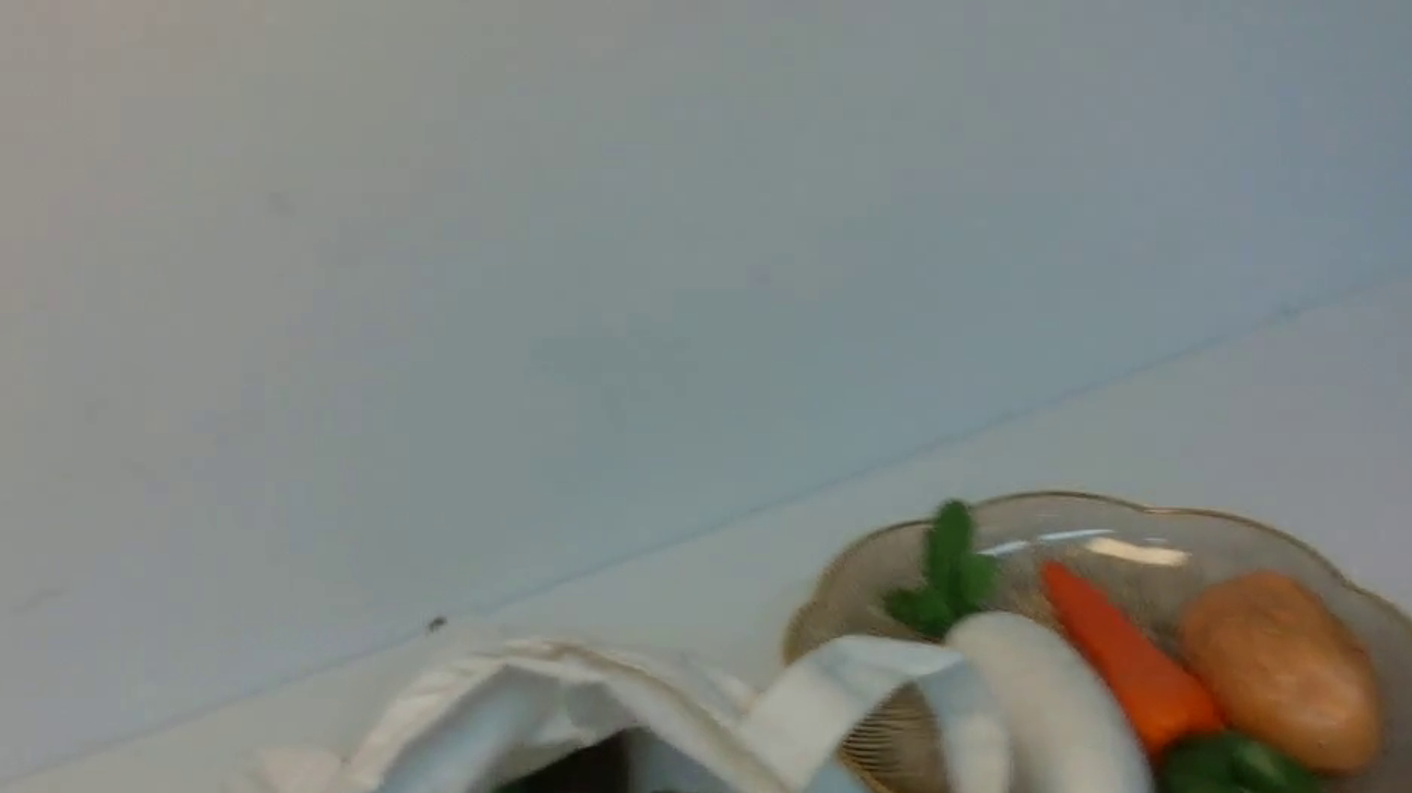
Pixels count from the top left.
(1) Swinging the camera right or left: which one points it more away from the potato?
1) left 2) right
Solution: 1)
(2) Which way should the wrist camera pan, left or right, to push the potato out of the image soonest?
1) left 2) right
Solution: 1)
